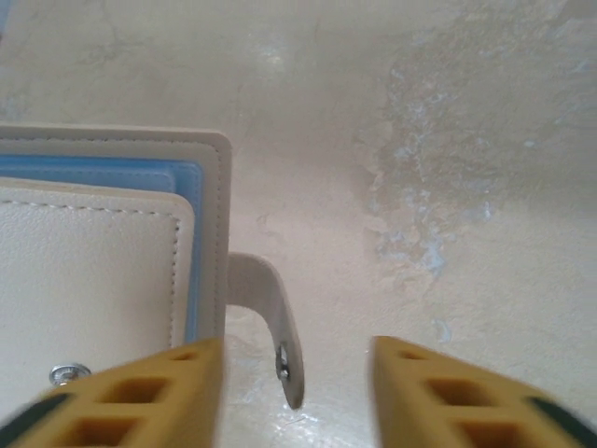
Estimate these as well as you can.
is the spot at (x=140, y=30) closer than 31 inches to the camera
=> yes
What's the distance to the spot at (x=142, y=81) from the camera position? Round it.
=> 14 inches
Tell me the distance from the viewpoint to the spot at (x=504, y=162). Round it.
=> 9 inches
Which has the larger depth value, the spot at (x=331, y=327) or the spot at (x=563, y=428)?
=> the spot at (x=331, y=327)
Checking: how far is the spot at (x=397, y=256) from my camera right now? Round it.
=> 9 inches
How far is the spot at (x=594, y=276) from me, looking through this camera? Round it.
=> 8 inches
